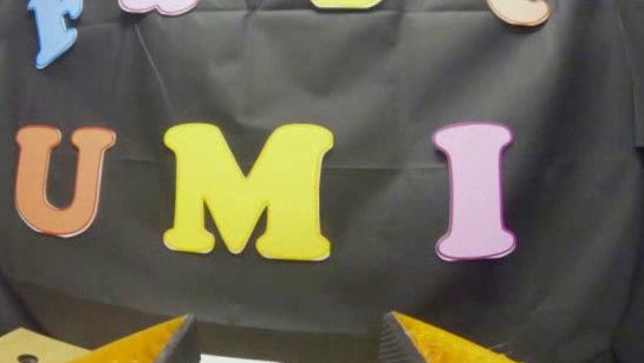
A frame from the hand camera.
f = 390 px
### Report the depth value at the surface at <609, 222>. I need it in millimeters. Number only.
651

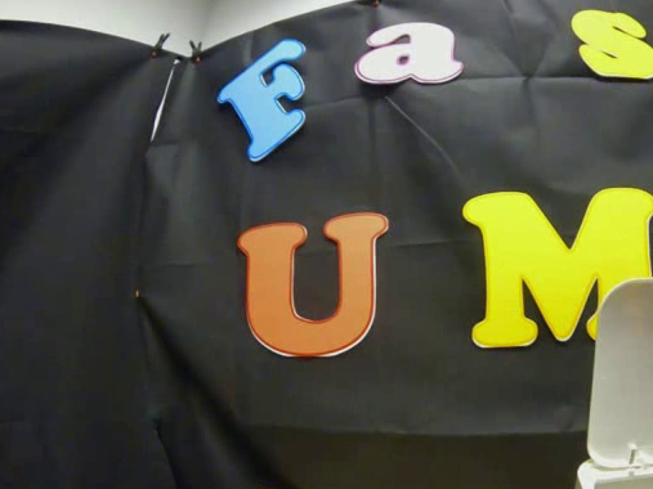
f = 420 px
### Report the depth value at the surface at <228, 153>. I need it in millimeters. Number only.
881

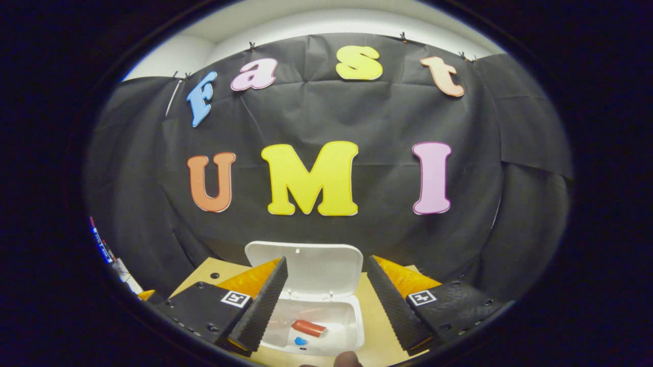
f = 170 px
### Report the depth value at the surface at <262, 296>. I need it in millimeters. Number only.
74

